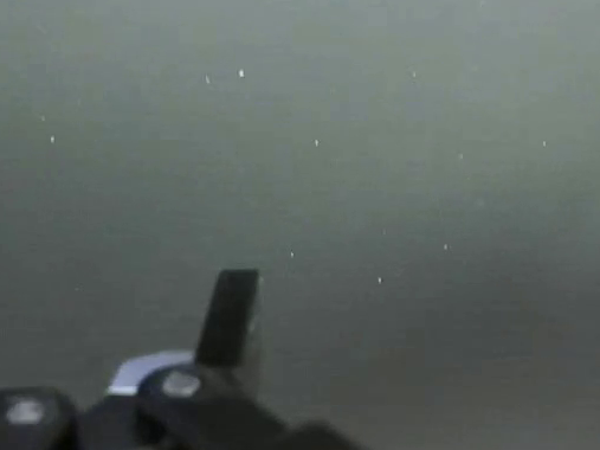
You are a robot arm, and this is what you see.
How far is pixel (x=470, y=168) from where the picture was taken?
It's about 51.4 centimetres away.
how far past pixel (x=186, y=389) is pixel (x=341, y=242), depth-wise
Looks like 41.5 centimetres.
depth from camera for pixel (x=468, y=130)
Somewhere near 50.8 centimetres.
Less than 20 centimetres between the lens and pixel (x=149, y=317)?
Nope.
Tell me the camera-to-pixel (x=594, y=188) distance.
About 51.2 centimetres.
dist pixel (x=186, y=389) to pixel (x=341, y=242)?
I'd say 41.7 centimetres.
